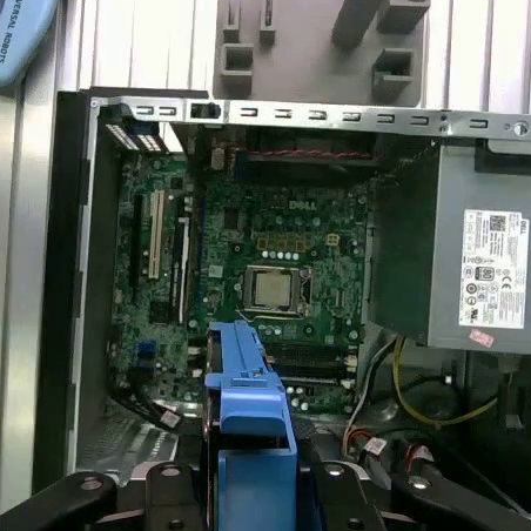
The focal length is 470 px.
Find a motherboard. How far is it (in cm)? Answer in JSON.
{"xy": [217, 248], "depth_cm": 46.8}
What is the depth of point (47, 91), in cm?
49.1
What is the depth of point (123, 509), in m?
0.107
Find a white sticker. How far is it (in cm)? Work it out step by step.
Position in the image: (496, 236)
Edges: (491, 326), (497, 211)
Apparent span = √((497 - 491)² + (326 - 211)²) = 115 px
Actual span ≈ 7.8 cm
Depth = focal length × actual span / apparent span = 470 × 7.8 / 115 = 31.9 cm
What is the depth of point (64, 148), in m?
0.310
